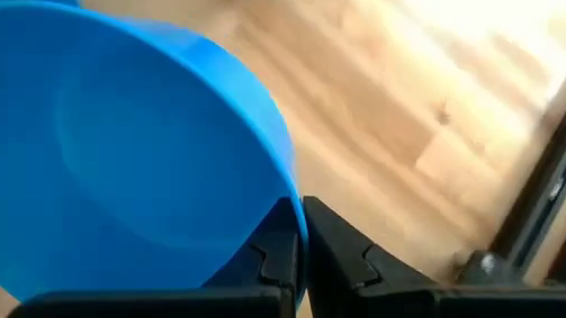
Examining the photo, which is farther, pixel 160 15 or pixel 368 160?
pixel 368 160

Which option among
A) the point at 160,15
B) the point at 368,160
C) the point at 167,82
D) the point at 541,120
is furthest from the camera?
the point at 541,120

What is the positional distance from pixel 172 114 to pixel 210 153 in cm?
2.0

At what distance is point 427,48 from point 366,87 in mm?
65

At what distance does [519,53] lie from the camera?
12.54 inches

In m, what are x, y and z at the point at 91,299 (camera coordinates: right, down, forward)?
(-0.018, 0.013, 0.034)

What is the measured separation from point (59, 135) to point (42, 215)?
31 millimetres

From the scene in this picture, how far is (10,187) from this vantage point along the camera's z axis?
125 mm

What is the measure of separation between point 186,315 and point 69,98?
0.394 feet

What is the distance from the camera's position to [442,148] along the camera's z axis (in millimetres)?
291

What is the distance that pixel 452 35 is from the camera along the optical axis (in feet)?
0.999

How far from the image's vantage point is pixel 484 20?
1.029 ft

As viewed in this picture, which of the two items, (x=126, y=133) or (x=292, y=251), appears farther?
(x=126, y=133)

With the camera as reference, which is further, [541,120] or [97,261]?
[541,120]

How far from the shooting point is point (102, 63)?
0.394ft

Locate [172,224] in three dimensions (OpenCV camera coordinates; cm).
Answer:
(-4.6, 2.7, 15.0)

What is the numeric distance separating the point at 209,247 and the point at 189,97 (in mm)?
62

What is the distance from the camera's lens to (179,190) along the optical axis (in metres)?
0.144

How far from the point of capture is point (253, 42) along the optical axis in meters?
0.263

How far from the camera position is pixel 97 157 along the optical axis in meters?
0.139

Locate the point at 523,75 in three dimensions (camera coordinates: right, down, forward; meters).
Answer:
(0.206, -0.072, 0.317)

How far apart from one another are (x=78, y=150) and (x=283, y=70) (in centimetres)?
16.3

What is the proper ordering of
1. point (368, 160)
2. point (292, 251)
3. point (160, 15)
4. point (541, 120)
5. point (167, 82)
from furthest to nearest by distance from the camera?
point (541, 120)
point (368, 160)
point (160, 15)
point (167, 82)
point (292, 251)
